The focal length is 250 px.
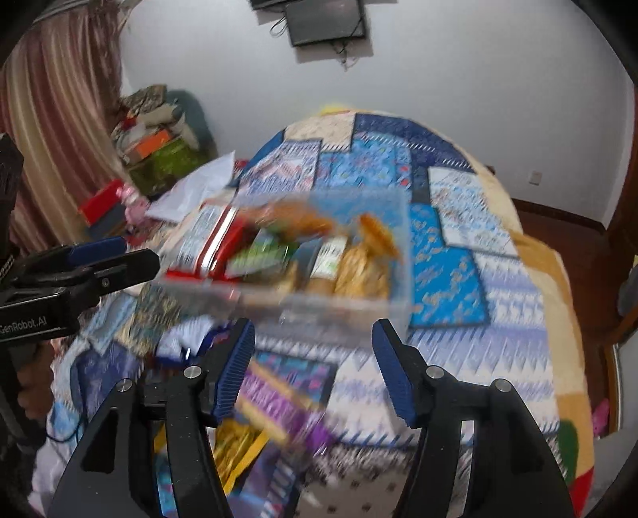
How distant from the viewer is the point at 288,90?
1157 mm

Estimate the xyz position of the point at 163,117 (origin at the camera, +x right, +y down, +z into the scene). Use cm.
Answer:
(-99.4, -98.4, 120.7)

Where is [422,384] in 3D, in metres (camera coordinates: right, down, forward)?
(0.038, 0.041, 0.071)

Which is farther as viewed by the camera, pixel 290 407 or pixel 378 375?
pixel 378 375

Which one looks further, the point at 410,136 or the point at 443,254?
the point at 410,136

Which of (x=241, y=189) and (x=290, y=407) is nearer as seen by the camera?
(x=290, y=407)

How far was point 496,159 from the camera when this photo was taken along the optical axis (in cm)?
103.3

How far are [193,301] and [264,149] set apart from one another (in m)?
0.564

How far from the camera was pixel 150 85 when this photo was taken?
1.222 m

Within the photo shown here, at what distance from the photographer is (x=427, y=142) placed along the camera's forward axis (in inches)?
18.90

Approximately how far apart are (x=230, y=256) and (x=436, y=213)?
29.1cm

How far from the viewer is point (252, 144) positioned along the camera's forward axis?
149.4 cm

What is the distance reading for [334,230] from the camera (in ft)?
0.914

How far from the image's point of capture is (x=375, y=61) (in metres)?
0.907

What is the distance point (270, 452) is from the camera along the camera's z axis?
15.0 cm

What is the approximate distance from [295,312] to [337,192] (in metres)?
0.154

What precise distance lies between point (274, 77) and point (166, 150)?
806mm

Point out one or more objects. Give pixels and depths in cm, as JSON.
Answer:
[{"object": "long yellow biscuit pack", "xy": [359, 271], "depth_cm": 20.9}, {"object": "orange snack bag", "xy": [295, 215], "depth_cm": 24.9}]
